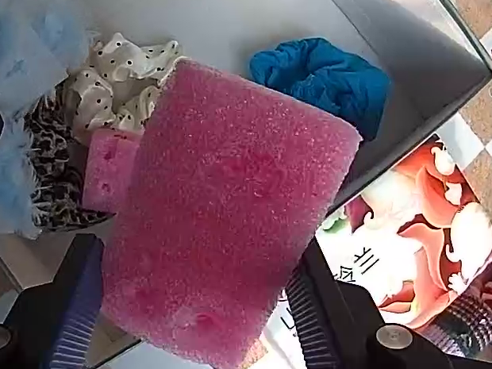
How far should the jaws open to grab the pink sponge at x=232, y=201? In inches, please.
1.6 inches
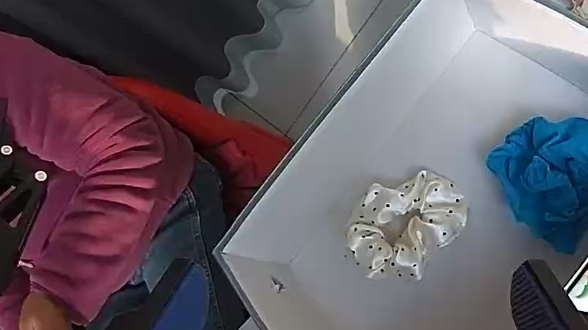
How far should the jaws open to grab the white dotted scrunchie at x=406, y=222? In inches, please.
3.7 inches
